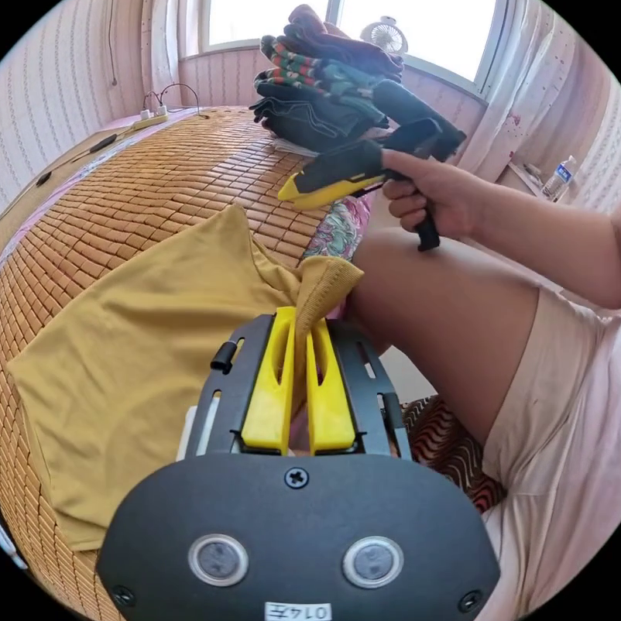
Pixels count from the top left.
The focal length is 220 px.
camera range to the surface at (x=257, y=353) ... 0.089m
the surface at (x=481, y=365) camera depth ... 0.195m
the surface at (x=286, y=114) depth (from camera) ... 0.417m
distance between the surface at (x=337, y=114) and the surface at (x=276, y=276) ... 0.428m
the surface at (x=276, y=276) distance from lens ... 0.295m
